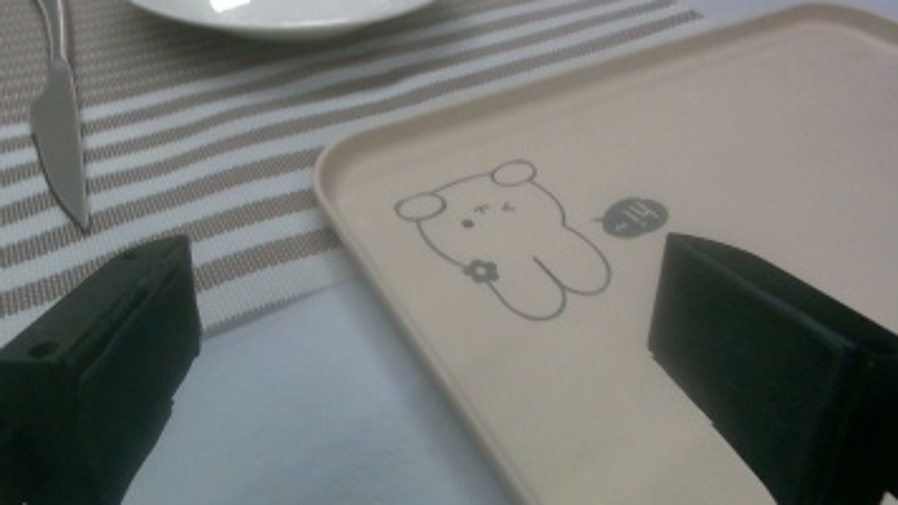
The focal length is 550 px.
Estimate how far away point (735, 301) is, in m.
0.075
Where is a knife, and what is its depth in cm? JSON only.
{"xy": [54, 109], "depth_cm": 25.3}
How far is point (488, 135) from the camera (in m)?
0.251
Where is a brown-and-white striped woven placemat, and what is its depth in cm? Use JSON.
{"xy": [215, 109], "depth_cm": 26.1}
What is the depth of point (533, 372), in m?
0.170
